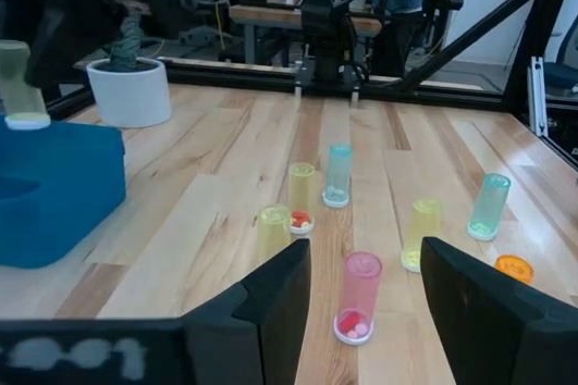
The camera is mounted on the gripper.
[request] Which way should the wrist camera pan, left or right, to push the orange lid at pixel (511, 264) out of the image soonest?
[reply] left
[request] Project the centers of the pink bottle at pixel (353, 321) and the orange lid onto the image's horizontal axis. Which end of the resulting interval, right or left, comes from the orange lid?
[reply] right
